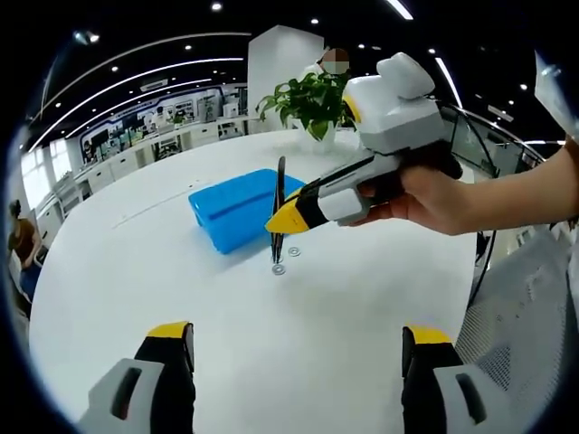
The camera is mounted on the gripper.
Pixel x=346, y=284 is how far from the camera? Reply in plain English. Its depth is about 0.216 metres.
Pixel x=220, y=259 closer than pixel x=168, y=175? Yes.
So how far away from us is pixel x=303, y=268 in this picture? Reply in plain English. 0.236 metres or so.
Pixel x=229, y=186 or pixel x=246, y=223, which one's closer? Reply in plain English. It's pixel x=246, y=223.
In this picture, how far from the camera is pixel x=341, y=380? Reply in plain English. About 0.130 metres.
